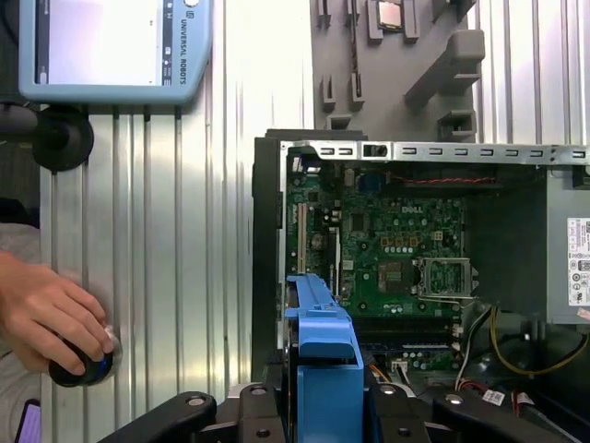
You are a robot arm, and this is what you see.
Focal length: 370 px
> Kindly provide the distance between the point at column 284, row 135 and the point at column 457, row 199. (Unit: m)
0.261
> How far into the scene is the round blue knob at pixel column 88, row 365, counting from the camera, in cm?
41.2
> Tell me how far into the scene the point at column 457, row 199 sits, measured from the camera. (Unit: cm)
46.1
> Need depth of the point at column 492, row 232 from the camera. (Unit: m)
0.406
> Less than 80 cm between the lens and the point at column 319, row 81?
yep
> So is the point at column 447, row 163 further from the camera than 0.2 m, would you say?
yep
